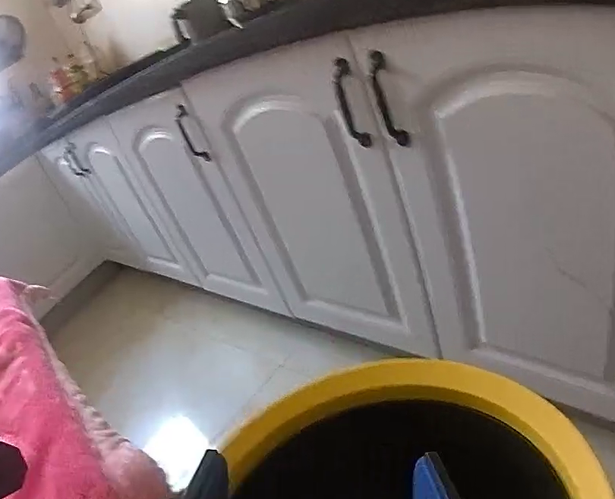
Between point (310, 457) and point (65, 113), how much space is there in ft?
4.671

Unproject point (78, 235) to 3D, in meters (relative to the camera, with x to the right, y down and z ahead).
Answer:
(-0.971, -0.098, 1.831)

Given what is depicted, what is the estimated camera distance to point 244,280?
116.3cm

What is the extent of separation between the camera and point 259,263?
1040mm

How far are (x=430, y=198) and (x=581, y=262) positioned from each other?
0.212 meters

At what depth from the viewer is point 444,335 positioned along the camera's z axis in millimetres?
759

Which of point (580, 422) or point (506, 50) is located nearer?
point (506, 50)

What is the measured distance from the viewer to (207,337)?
52.55 inches

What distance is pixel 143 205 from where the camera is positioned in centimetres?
128.1

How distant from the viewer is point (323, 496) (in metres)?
0.336

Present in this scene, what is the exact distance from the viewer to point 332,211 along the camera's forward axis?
0.761 meters

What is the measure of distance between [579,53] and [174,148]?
0.802 metres

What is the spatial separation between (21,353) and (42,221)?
149.8 centimetres

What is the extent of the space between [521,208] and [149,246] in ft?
4.025

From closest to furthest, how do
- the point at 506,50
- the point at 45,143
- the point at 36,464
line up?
1. the point at 36,464
2. the point at 506,50
3. the point at 45,143

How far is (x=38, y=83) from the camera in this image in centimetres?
201.2

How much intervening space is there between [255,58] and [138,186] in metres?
0.689

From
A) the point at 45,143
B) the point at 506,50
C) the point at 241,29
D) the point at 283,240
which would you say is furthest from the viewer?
the point at 45,143

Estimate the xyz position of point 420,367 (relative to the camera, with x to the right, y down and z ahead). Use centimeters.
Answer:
(7.6, 7.8, 30.0)

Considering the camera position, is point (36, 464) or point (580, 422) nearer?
point (36, 464)

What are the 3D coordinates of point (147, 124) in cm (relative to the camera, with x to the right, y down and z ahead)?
(-34.9, -28.9, 97.2)

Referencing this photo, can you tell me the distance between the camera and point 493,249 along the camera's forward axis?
0.582 m

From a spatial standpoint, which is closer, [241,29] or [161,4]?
[241,29]
